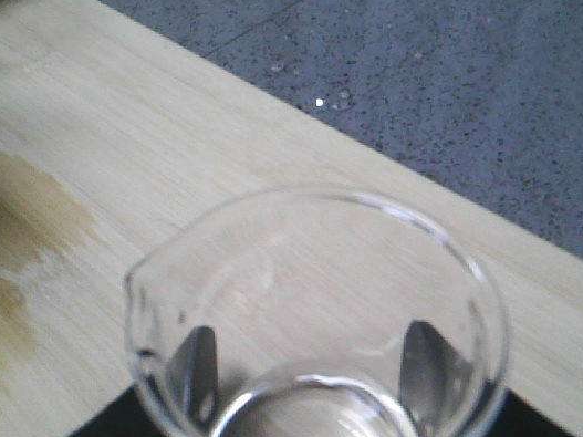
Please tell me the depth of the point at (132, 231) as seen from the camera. about 16.3 cm
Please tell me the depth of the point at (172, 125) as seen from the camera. about 19.8 cm
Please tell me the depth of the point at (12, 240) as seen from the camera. about 16.1 cm
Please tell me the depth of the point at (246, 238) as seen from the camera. about 14.9 cm
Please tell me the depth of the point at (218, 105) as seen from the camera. about 20.6 cm
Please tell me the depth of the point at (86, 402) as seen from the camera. about 12.8 cm
